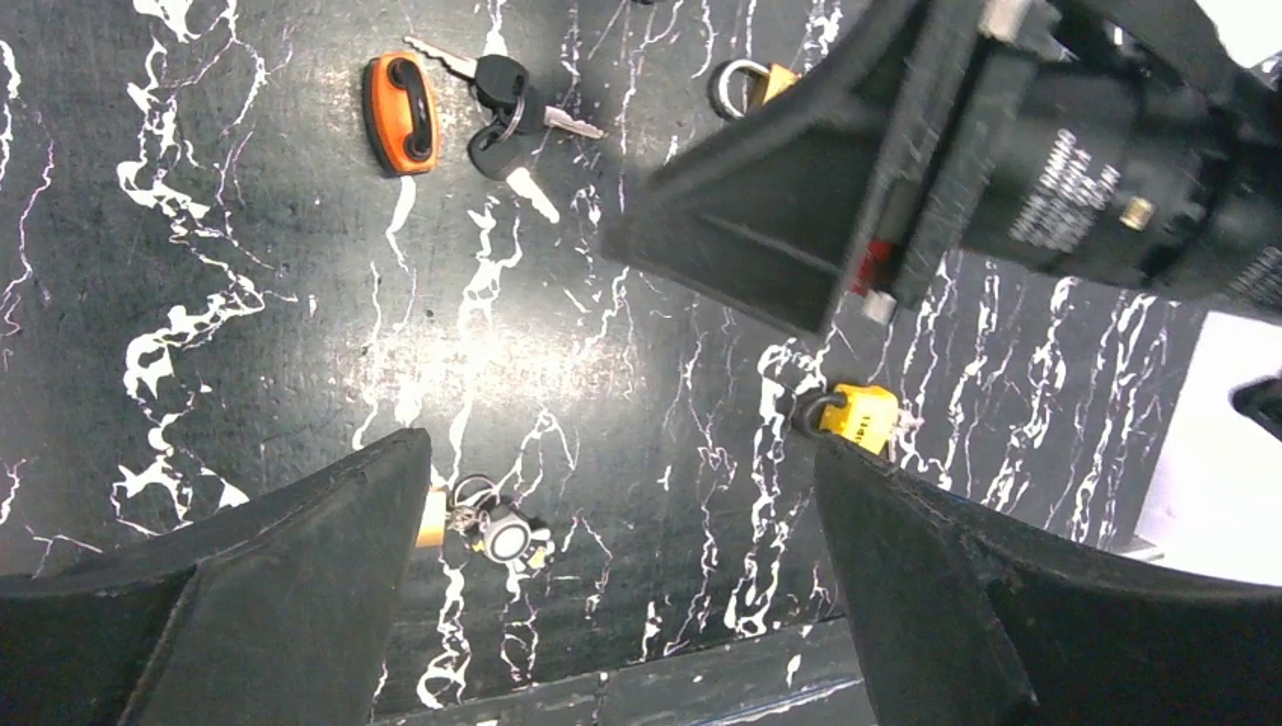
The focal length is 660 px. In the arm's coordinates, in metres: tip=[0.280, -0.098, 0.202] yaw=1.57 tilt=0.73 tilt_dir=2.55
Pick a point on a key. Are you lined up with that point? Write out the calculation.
Key: pixel (496, 152)
Where the gripper would land, going straight down: (445, 303)
Error right in the image: about 0.027 m
Error up in the image: about 0.069 m
Image right, in the arm's axes = (cos(yaw), sin(yaw)) = (cos(1.57), sin(1.57)) = (0.001, 1.000)
Image up, in the arm's axes = (-sin(yaw), cos(yaw)) = (-1.000, 0.001)
Move = error right * image right + error up * image up = 0.027 * (0.001, 1.000) + 0.069 * (-1.000, 0.001) = (-0.069, 0.027) m
Goal = tip + move = (0.280, -0.098) + (-0.069, 0.027) = (0.211, -0.071) m
Length of the move = sqrt((-0.069)^2 + 0.027^2) = 0.074 m
Lined up (within 0.02 m)? 0.074 >= 0.02, so no
